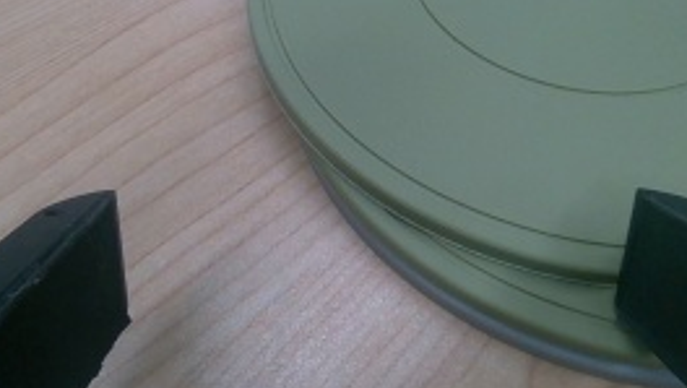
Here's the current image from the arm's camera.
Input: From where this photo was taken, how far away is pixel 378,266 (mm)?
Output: 115
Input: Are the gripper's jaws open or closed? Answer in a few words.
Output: Open, with jaws wide apart
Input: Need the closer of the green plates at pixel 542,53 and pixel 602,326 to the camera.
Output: pixel 602,326
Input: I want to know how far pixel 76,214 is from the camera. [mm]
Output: 76
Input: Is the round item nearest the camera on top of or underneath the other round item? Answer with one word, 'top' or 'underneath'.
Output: top
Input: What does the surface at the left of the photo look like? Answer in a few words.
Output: Light wood grain
